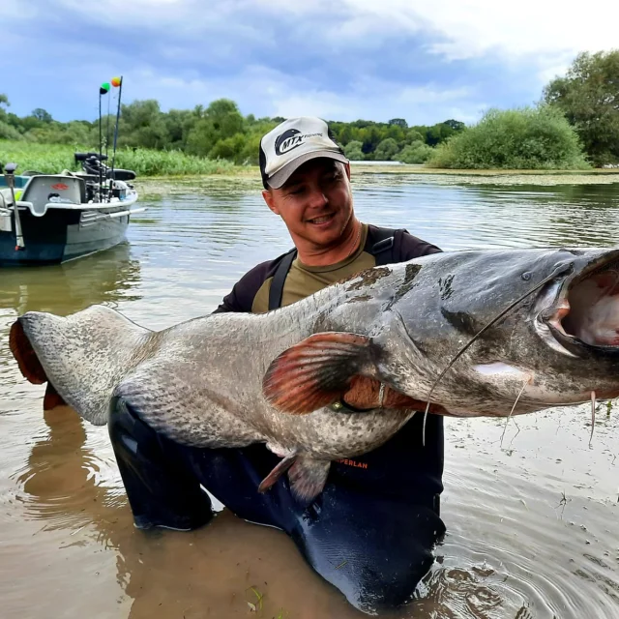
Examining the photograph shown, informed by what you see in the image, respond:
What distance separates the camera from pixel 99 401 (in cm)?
325

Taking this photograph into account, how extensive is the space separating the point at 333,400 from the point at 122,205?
922cm

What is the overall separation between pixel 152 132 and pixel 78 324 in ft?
224

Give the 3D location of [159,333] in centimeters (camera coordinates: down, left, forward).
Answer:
(13, 80, 312)

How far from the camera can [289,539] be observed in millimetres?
2758

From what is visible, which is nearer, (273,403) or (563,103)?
(273,403)

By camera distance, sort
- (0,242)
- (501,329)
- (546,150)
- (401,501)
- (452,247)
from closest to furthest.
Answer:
(501,329), (401,501), (0,242), (452,247), (546,150)

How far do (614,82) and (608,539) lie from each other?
2661 inches

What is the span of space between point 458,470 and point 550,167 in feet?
162

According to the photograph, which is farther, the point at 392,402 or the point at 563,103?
the point at 563,103

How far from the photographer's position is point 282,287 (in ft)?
9.78

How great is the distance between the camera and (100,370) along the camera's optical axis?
329cm

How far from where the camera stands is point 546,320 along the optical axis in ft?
4.90

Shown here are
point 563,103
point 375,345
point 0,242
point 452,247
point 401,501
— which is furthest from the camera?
point 563,103

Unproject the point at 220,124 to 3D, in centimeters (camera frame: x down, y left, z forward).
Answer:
(-2043, 987, 6500)

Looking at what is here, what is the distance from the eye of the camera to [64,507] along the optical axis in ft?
10.0

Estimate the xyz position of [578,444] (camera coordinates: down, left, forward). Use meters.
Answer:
(0.82, -1.64, 3.58)

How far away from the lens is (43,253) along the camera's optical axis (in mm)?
8766

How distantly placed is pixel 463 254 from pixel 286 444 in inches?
43.4

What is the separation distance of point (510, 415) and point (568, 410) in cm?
262

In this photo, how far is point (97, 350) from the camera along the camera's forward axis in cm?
338

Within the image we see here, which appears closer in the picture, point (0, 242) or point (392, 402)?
point (392, 402)

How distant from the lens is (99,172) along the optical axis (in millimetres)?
10656
